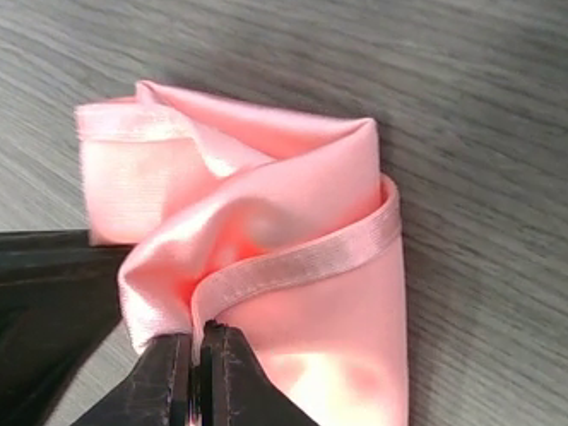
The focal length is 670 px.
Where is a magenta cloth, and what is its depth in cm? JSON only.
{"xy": [259, 216], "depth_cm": 13.4}
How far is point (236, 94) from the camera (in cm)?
16.4
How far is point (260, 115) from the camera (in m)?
0.144
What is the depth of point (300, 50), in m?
0.146
